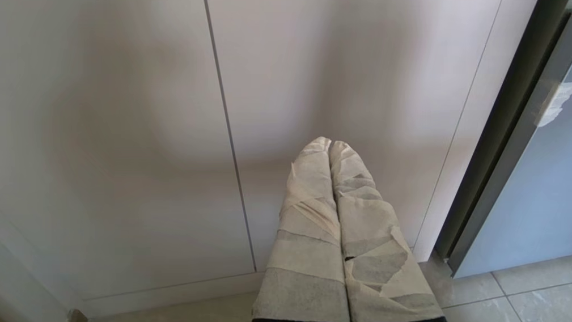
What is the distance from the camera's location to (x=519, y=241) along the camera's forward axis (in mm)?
980

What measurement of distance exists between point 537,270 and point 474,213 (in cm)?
40.6

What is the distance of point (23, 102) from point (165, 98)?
201mm

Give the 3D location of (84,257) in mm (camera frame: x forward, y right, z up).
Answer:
(828, -449, -214)

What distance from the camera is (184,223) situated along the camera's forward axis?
32.23 inches

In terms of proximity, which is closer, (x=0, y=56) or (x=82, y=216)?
(x=0, y=56)

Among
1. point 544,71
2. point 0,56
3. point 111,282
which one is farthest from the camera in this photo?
point 111,282

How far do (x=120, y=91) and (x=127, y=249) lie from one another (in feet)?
1.363

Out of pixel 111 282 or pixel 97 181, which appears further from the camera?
pixel 111 282

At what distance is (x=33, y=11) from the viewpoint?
19.05 inches

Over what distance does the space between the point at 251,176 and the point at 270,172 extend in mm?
38

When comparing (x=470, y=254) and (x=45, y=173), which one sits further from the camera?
(x=470, y=254)

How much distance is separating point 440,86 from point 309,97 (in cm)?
24.6

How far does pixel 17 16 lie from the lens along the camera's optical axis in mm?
485

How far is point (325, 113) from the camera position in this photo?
67.9 centimetres

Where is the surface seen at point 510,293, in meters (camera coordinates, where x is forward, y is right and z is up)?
(1.052, 0.649, -0.383)

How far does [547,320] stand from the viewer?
993 mm

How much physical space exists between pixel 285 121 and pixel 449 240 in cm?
67.3

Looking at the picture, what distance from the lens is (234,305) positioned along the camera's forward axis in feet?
3.455

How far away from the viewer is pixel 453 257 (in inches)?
40.99

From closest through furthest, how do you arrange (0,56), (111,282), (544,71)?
(0,56) < (544,71) < (111,282)

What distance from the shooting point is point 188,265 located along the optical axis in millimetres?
926

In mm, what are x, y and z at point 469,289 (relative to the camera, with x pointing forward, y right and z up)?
(1065, 534, -376)
